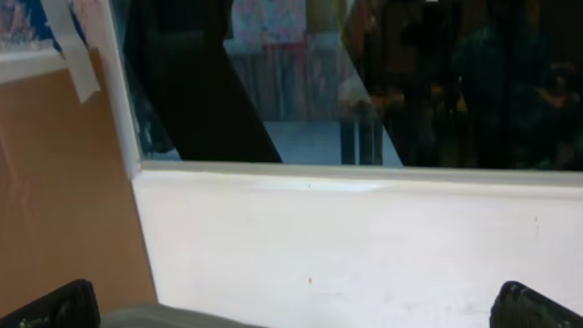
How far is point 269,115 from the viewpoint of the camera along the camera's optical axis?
72.7cm

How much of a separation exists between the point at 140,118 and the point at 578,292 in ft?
2.641

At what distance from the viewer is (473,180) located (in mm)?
642

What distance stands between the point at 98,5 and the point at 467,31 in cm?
60.3

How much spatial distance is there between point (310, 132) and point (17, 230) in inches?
18.26

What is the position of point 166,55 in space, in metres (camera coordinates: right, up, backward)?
(-0.226, 0.196, -0.745)

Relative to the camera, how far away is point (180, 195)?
793 millimetres

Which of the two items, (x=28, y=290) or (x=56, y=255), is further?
(x=56, y=255)

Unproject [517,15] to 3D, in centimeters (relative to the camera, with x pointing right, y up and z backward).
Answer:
(31.2, 20.5, -56.5)

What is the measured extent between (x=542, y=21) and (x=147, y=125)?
2.246 feet

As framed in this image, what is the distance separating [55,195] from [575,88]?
782mm

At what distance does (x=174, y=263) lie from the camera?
0.857m

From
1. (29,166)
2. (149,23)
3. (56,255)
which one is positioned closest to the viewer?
(29,166)

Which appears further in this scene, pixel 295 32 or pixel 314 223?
pixel 314 223

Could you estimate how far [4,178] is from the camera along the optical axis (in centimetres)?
55.8

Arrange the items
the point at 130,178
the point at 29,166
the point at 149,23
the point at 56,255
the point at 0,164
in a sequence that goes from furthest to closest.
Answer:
1. the point at 130,178
2. the point at 149,23
3. the point at 56,255
4. the point at 29,166
5. the point at 0,164

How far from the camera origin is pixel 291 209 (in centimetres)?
73.0

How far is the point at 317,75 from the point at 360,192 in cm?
20.3

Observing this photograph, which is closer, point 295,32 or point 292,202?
point 295,32

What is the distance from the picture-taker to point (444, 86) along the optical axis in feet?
2.052

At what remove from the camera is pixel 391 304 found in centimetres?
73.6

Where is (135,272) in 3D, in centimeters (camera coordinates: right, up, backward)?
(-30.9, -21.5, -82.4)

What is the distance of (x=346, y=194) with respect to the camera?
27.16 inches
